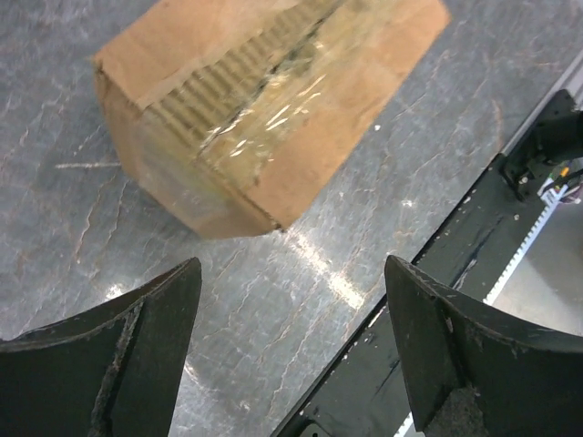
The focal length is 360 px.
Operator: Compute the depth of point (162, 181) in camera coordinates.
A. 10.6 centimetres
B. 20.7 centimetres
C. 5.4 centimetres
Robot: B
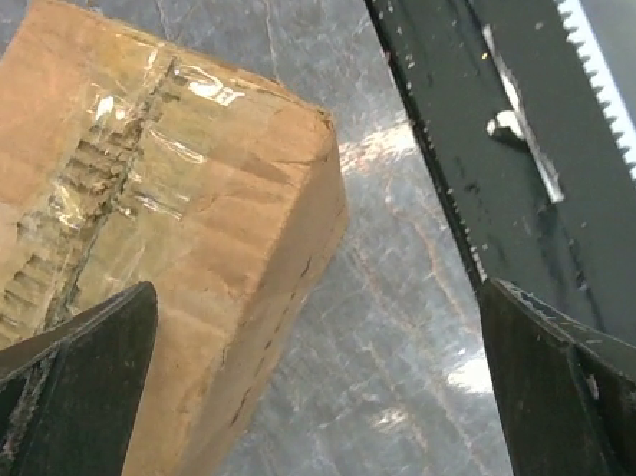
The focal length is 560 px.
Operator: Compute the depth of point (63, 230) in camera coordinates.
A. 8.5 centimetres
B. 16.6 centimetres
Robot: B
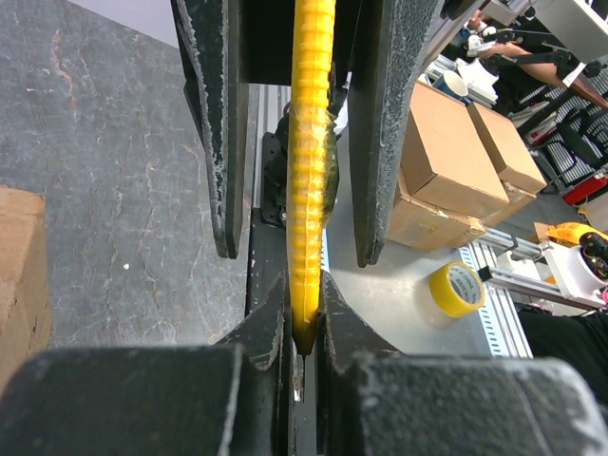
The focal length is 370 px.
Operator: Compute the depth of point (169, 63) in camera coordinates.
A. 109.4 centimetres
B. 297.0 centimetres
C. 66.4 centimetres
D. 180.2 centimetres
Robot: C
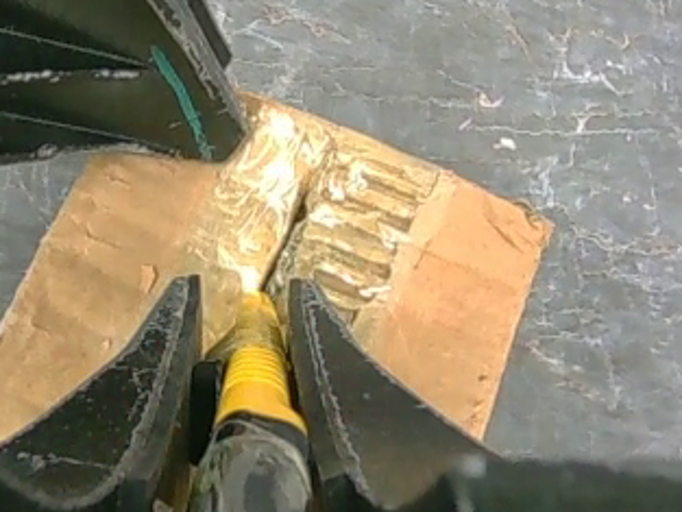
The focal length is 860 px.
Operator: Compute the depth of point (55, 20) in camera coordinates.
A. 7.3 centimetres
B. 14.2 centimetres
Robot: B
